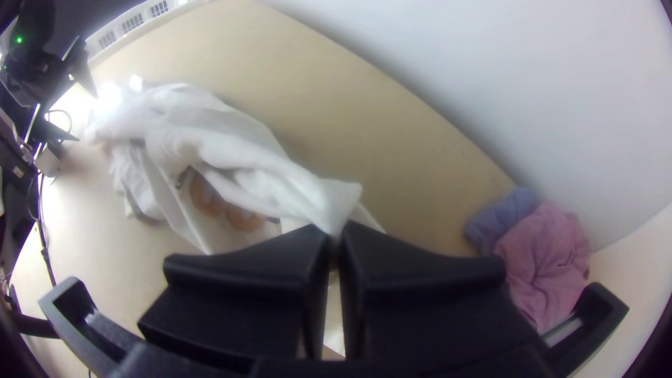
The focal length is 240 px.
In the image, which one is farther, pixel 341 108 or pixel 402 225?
pixel 341 108

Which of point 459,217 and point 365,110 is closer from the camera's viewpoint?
point 459,217

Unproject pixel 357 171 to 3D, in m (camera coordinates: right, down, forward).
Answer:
(0.029, 0.015, 0.337)

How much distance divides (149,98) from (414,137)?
42.7 cm

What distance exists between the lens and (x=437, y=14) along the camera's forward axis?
460mm

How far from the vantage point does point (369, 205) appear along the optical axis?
1.028 feet

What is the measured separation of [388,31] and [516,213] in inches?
21.53

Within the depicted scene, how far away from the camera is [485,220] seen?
0.302 meters

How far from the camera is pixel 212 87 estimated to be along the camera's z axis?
0.374 metres

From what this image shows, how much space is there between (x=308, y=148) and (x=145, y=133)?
0.736 ft

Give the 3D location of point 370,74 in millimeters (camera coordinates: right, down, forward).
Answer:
(67, -171, 455)

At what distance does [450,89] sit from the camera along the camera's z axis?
0.557 meters

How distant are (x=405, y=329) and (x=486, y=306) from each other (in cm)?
1.8

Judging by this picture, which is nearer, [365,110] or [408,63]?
[365,110]

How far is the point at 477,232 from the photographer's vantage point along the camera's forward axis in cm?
29.6

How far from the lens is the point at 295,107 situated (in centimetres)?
37.8

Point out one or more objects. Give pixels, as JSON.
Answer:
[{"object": "shirt", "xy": [239, 157]}]

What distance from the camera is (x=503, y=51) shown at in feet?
1.312
